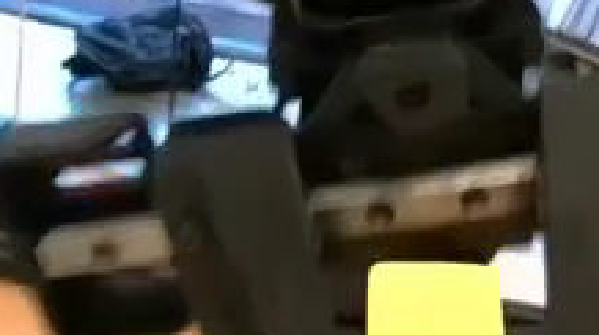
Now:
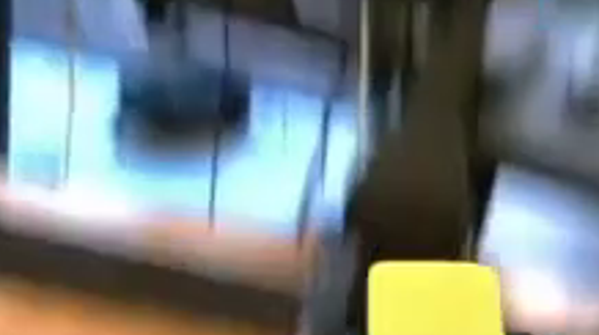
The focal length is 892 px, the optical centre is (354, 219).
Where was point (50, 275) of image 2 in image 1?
out of view
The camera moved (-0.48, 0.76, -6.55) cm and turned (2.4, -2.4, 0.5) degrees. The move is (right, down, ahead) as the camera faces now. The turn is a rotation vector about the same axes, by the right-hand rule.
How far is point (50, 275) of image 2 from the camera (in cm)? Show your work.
Match in image 1: out of view, so can't triangulate
Depth ~ 66.5 cm
